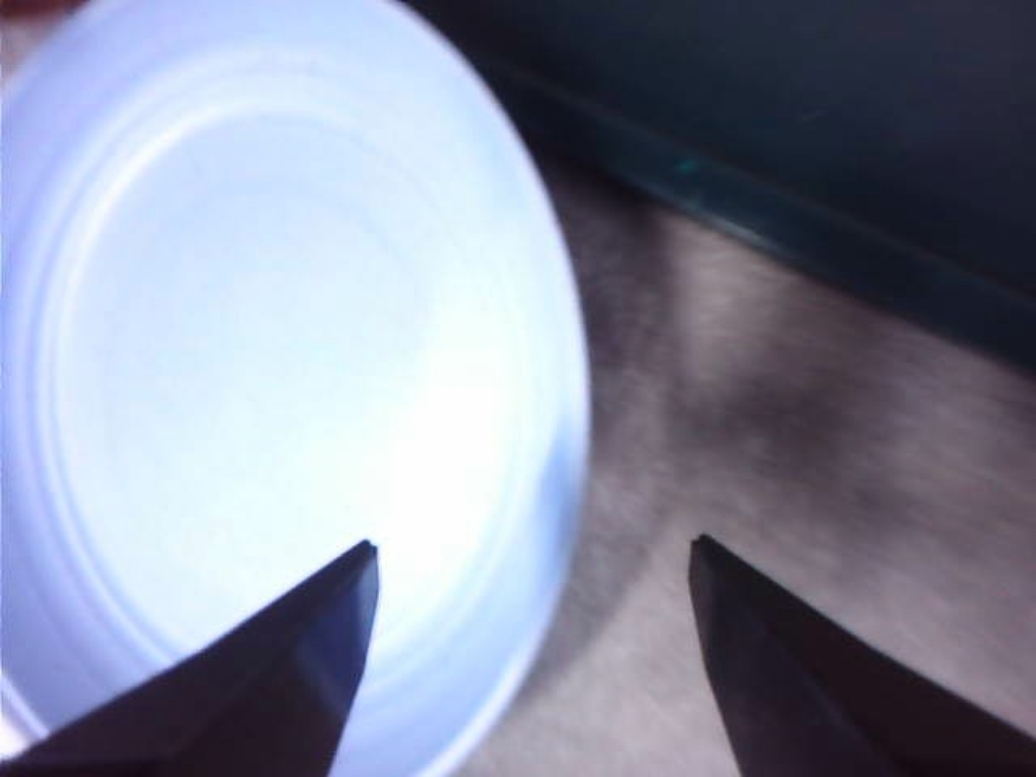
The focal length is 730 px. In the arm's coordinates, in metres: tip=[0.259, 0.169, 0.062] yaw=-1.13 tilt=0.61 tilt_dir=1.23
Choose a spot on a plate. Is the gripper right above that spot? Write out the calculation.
Plate: at (277, 373)
Going straight down, the gripper lands at: (609, 532)
Offset right in the picture ≈ -0.090 m
Offset up in the picture ≈ 0.035 m
Picture right, in the arm's axes = (cos(yaw), sin(yaw)) = (cos(-1.13), sin(-1.13)) = (0.427, -0.904)
Picture up, in the arm's axes = (-sin(yaw), cos(yaw)) = (0.904, 0.427)
Move = offset right · picture right + offset up · picture up = -0.090 · (0.427, -0.904) + 0.035 · (0.904, 0.427) = (-0.007, 0.096) m
Target = tip + move = (0.259, 0.169) + (-0.007, 0.096) = (0.252, 0.265) m
Distance to move = √((-0.007)² + 0.096²) = 0.096 m
Lined up (within 0.02 m)? 0.096 ≥ 0.02, so no
